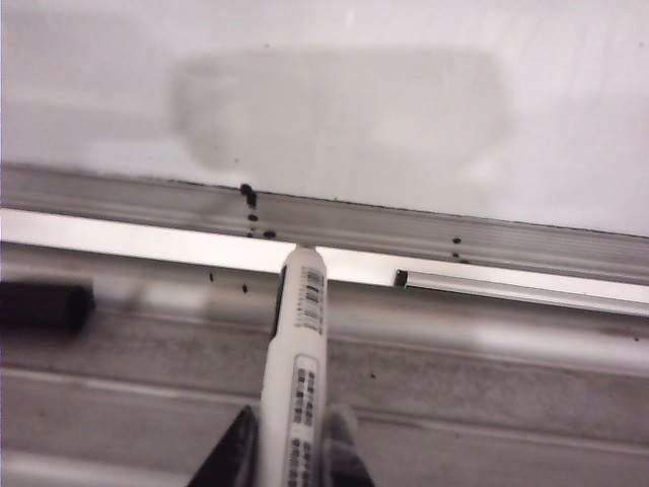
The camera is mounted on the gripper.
| depth to pixel (352, 230) | 13.5 cm |
| camera depth of pixel (113, 352) | 13.4 cm |
| straight-line distance pixel (619, 89) to pixel (113, 352) | 14.4 cm |
| depth at pixel (494, 215) | 12.9 cm |
| depth order pixel (619, 89) vs pixel (587, 420) - farther | pixel (587, 420) |
| camera depth of pixel (450, 135) | 11.2 cm |
| pixel (125, 123) distance from viewpoint | 12.0 cm |
